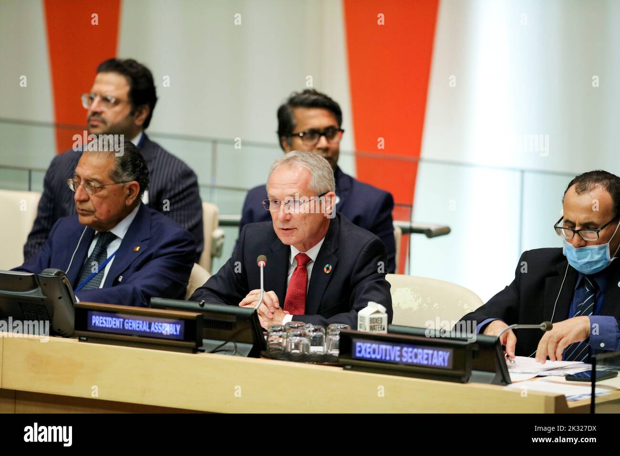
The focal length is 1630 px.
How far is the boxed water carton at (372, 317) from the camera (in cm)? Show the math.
Endpoints: (372, 301), (372, 332)
True span ≈ 7.3 cm
Apparent span = 332 - 301 = 31 px
Distance = focal length · true span / apparent span = 1630 · 7.3 / 31 = 383.8 cm
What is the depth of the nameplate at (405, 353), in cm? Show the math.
Endpoints: (339, 349), (471, 362)
True span ≈ 28.8 cm
Apparent span = √((471 - 339)² + (362 - 349)²) = 133 px
Distance = focal length · true span / apparent span = 1630 · 28.8 / 133 = 353.0 cm
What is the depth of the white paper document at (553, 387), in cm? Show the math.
Endpoints: (509, 385), (610, 392)
True span ≈ 22.7 cm
Apparent span = √((610 - 509)² + (392 - 385)²) = 101 px
Distance = focal length · true span / apparent span = 1630 · 22.7 / 101 = 366.3 cm
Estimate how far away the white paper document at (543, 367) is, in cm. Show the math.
Endpoints: (506, 362), (589, 367)
True span ≈ 21.4 cm
Apparent span = √((589 - 506)² + (367 - 362)²) = 83 px
Distance = focal length · true span / apparent span = 1630 · 21.4 / 83 = 420.3 cm
